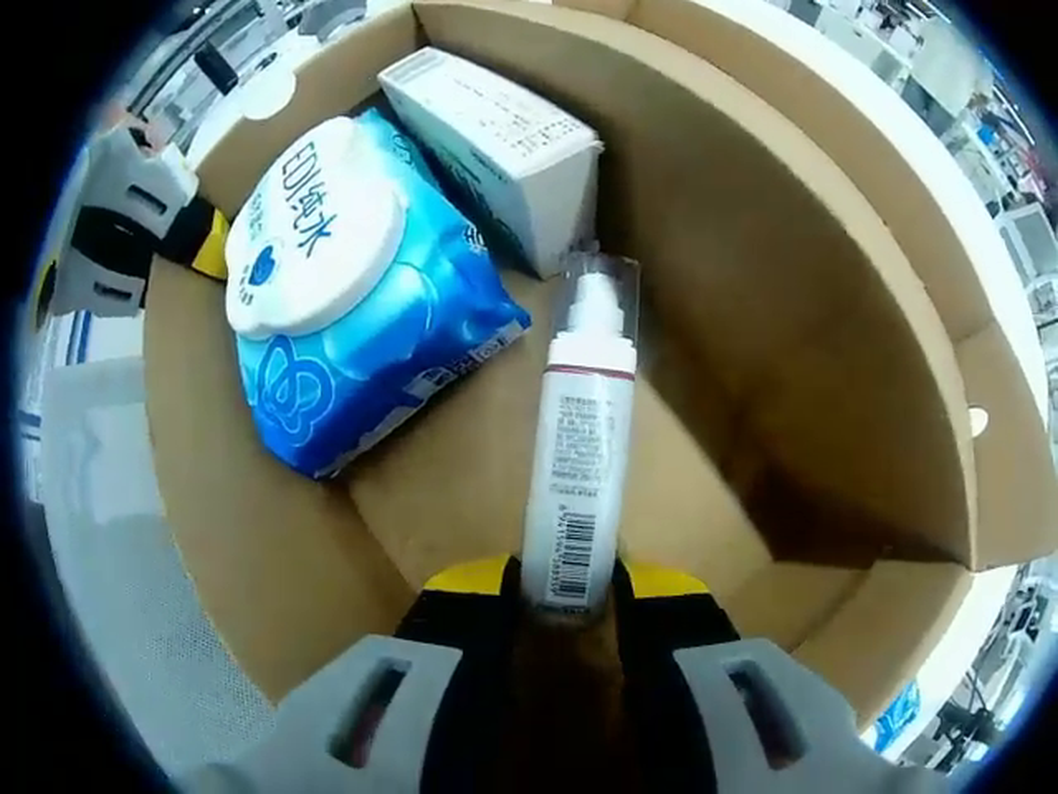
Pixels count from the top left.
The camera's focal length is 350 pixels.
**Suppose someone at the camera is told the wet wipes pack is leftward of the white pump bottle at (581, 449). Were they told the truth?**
Yes

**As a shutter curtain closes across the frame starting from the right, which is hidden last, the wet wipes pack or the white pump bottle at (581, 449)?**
The wet wipes pack

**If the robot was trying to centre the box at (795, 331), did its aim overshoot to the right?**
No

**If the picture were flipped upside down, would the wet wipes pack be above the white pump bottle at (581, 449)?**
No

